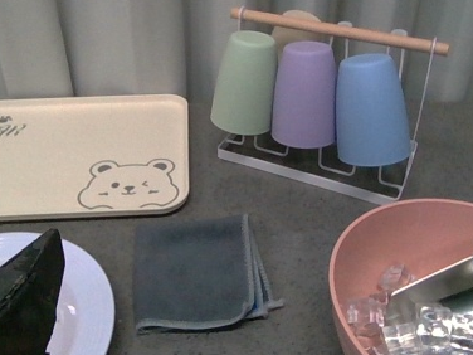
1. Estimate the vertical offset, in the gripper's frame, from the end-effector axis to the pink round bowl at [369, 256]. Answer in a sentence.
In the gripper's own frame, the vertical correction needed to align with the pink round bowl at [369, 256] is 22.8 cm down.
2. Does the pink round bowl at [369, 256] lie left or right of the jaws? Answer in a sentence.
Measured against the claw, the pink round bowl at [369, 256] lies right.
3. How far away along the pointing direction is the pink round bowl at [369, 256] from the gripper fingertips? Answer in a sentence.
Projected onto the approach axis, the distance from the fingertips to the pink round bowl at [369, 256] comes to 23.0 cm.
